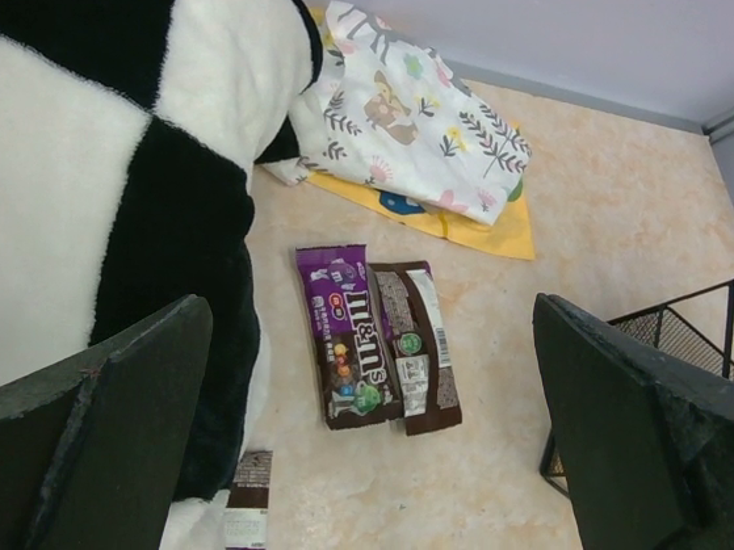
**Sideways move to line up with the purple candy bag at <363, 402>, please.**
left by 0.6 cm

**The purple candy bag at <363, 402> — how far ahead of the fingertips along the approach axis?**
9.5 cm

